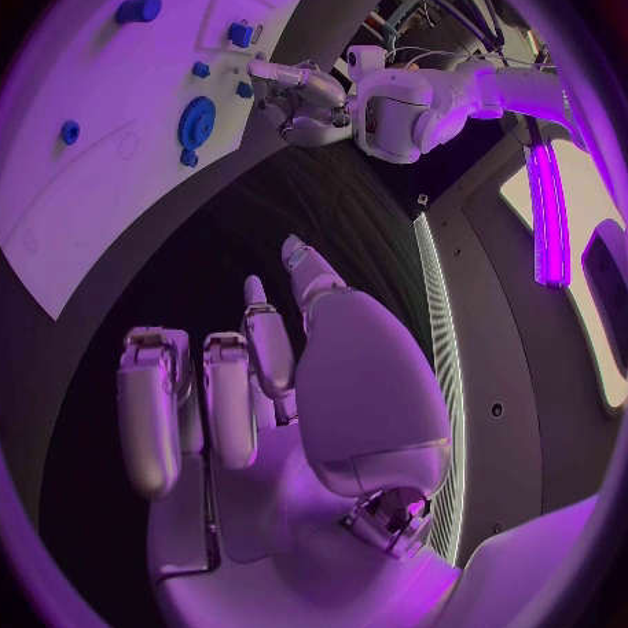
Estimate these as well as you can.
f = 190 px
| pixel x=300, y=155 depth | 1.1 m |
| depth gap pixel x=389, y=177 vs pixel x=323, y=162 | 0.9 m |
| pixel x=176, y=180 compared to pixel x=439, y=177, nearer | pixel x=176, y=180 |
